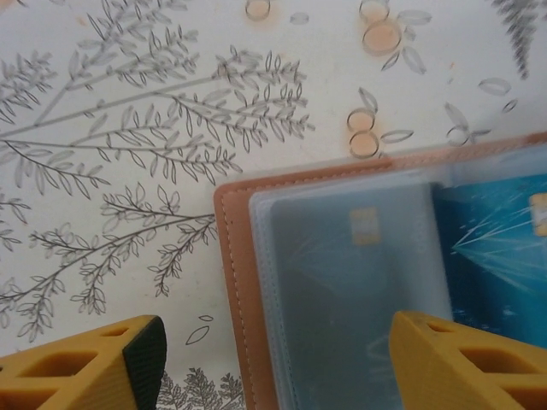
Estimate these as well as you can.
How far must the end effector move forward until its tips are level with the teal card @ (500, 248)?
1.2 centimeters or so.

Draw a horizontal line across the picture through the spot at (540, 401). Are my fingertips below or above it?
The fingertips appear above the spot at (540, 401) in the picture.

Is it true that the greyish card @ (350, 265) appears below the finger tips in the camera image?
No.

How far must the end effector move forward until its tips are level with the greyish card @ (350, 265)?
1.8 centimeters or so.

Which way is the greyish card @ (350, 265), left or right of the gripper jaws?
The answer is right.

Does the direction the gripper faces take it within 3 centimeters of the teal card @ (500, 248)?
no

